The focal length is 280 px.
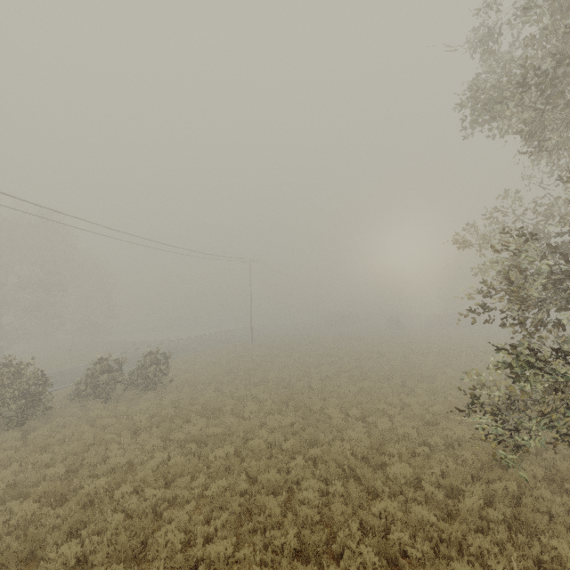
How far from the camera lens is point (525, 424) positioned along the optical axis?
7.54 meters

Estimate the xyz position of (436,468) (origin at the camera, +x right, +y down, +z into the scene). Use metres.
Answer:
(4.58, 5.55, 8.60)

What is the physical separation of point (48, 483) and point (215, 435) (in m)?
5.37

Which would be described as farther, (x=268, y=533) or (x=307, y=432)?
(x=307, y=432)

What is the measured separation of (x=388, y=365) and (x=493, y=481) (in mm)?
15086

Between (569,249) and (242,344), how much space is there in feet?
110

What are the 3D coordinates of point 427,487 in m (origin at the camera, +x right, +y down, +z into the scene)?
(3.81, 5.44, 7.65)

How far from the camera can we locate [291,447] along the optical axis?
10.3 metres

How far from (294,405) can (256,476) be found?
6405 mm

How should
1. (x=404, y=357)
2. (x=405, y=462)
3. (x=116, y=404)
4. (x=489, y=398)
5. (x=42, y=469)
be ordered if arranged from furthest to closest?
1. (x=404, y=357)
2. (x=116, y=404)
3. (x=42, y=469)
4. (x=405, y=462)
5. (x=489, y=398)

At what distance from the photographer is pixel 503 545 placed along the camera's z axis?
578 cm

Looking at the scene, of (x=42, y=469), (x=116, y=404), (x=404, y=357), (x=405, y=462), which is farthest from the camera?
(x=404, y=357)

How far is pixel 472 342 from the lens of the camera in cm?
3228

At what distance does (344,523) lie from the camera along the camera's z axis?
6.83m

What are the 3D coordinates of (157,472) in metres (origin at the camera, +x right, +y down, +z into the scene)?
(-4.12, 6.04, 9.19)

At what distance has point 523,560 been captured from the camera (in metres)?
5.65

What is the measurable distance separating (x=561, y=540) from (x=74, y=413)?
19.8 meters

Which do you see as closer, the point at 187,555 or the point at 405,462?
the point at 187,555

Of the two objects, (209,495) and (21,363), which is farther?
(21,363)

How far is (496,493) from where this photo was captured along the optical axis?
24.2ft
